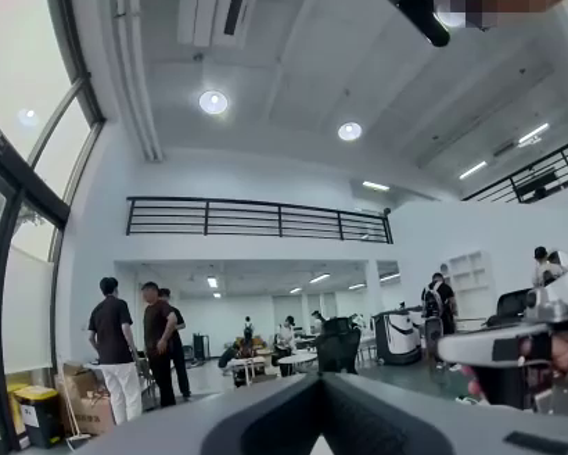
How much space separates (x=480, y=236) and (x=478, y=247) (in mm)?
209

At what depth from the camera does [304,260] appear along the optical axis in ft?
13.829

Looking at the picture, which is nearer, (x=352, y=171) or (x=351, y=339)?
(x=351, y=339)

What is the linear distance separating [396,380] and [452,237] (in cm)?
292.2

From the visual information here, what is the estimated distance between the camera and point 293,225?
15.255ft

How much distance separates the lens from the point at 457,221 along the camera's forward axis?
10.759 feet

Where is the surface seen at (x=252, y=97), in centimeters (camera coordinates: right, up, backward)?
(-79.6, 306.0, -480.1)

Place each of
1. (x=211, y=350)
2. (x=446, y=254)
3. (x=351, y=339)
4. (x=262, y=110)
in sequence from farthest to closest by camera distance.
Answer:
(x=211, y=350) → (x=262, y=110) → (x=446, y=254) → (x=351, y=339)

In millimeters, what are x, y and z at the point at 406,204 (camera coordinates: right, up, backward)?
(3004, 676, -4711)

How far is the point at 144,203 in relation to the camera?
3.973 m

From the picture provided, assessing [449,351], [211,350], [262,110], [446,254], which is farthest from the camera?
[211,350]

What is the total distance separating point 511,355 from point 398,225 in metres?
5.538

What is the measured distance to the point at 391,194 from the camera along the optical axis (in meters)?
7.702

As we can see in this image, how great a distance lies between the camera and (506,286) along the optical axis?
7.102ft

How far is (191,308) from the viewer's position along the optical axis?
282.40 inches

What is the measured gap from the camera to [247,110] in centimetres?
508.2

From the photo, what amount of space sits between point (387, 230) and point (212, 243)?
169.52 inches

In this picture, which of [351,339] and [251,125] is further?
[251,125]

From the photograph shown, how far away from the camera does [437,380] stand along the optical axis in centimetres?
185.2

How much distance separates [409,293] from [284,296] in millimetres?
4389

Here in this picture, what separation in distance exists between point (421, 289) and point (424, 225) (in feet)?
4.778

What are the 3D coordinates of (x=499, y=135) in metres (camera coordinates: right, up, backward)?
(6.853, 3.582, -4.727)

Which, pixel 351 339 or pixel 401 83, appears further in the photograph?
pixel 401 83
